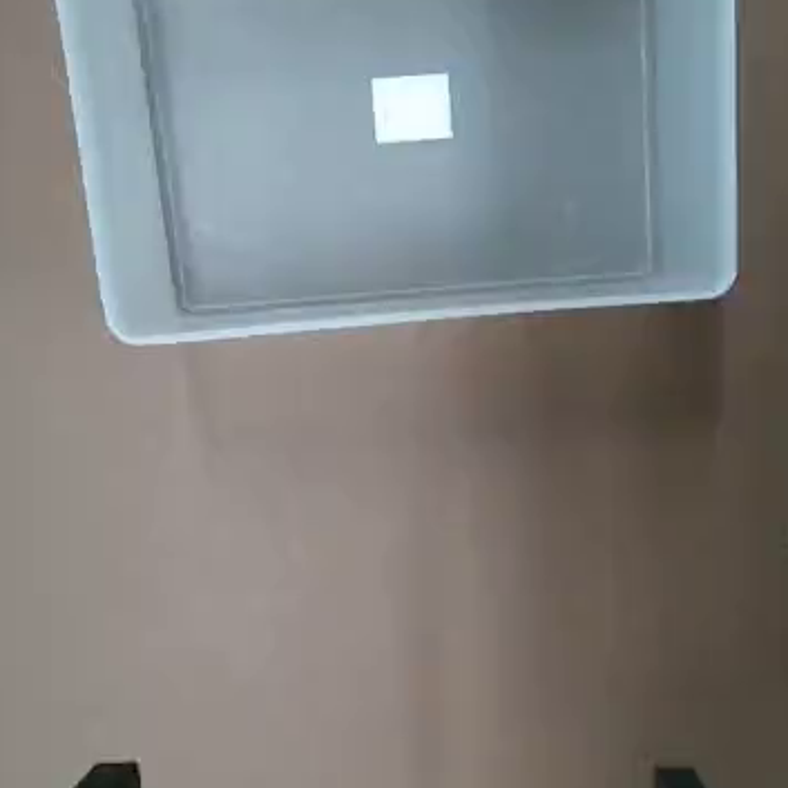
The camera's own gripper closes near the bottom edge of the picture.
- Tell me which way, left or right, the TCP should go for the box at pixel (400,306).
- Left.
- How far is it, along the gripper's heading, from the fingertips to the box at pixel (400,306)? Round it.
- ~14 inches.
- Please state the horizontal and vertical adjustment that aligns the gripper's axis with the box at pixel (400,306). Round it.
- Left: 1 inch, up: 5 inches.
